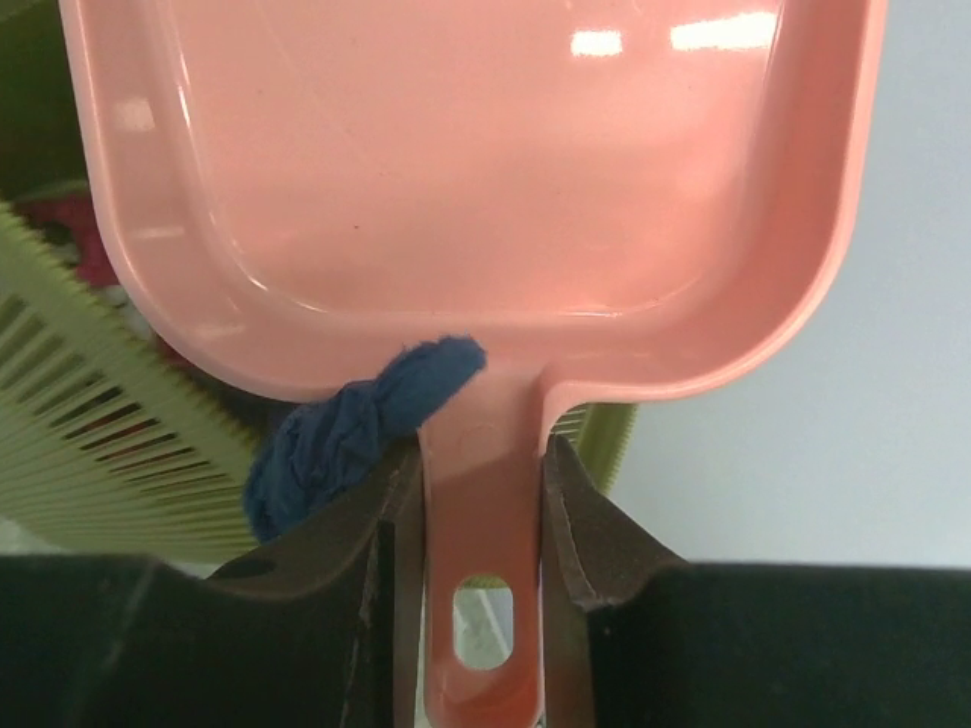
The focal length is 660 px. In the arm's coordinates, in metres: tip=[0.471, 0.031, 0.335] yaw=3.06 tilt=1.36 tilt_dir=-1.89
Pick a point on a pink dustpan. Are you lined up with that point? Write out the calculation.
Pink dustpan: pixel (542, 175)
Where the gripper would land, going straight down: (487, 443)
Gap right in the image ≈ -0.009 m (measured in the arm's xy plane; from this camera angle, the point appears right of the landing spot)
Gap up in the image ≈ 0.053 m
Image right, in the arm's axes = (cos(yaw), sin(yaw)) = (cos(3.06), sin(3.06)) = (-0.997, 0.082)
Image up, in the arm's axes = (-sin(yaw), cos(yaw)) = (-0.082, -0.997)
Move = gap right · image right + gap up · image up = -0.009 · (-0.997, 0.082) + 0.053 · (-0.082, -0.997) = (0.005, -0.054) m
Target = tip + move = (0.471, 0.031) + (0.005, -0.054) = (0.476, -0.023) m
Distance to move = √(0.005² + (-0.054)²) = 0.054 m
Lined up (within 0.02 m)? 0.054 ≥ 0.02, so no
